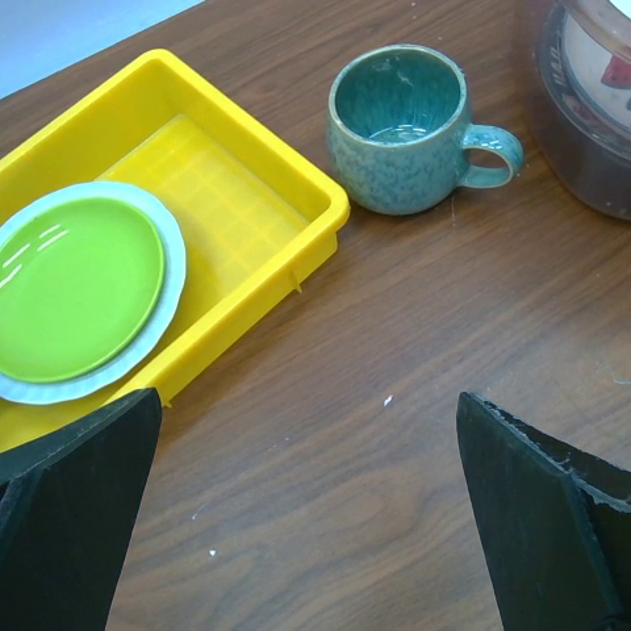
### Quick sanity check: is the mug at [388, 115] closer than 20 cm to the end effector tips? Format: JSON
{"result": false}

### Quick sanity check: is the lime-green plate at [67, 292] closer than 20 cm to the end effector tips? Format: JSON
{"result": false}

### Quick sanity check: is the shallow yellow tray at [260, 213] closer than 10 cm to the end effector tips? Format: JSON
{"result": false}

